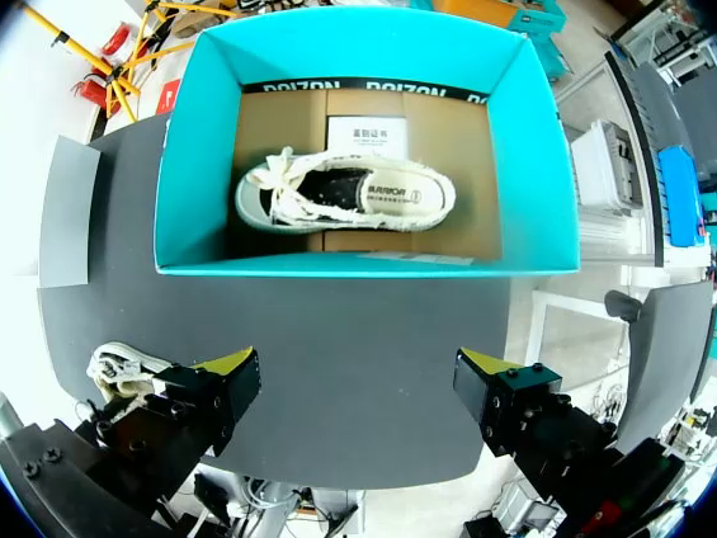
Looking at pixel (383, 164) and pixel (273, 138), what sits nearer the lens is pixel (383, 164).
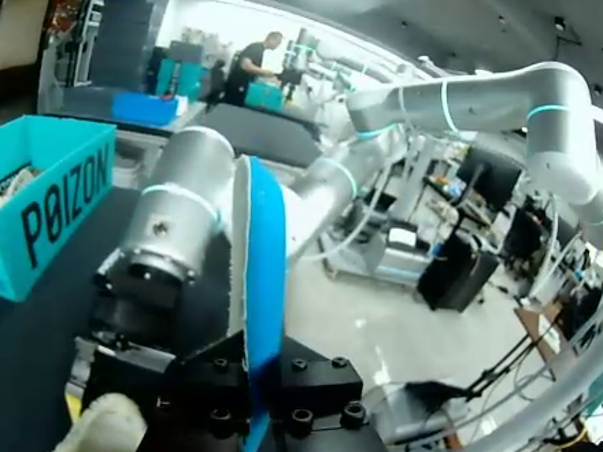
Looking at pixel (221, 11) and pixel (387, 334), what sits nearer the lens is pixel (387, 334).
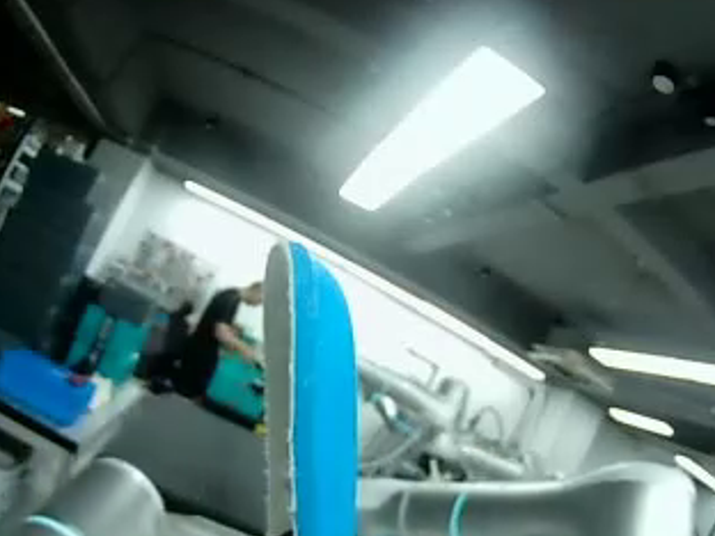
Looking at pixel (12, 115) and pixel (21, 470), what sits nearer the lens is pixel (21, 470).
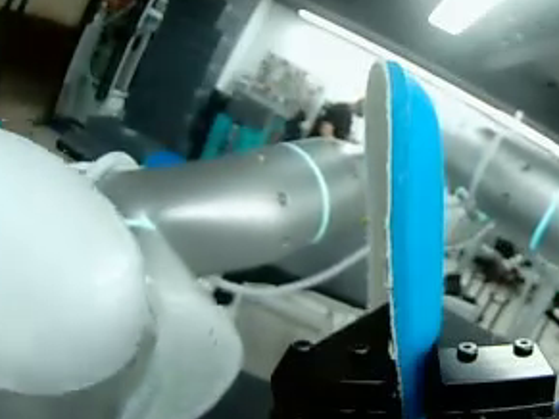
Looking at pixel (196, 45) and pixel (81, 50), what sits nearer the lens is pixel (196, 45).
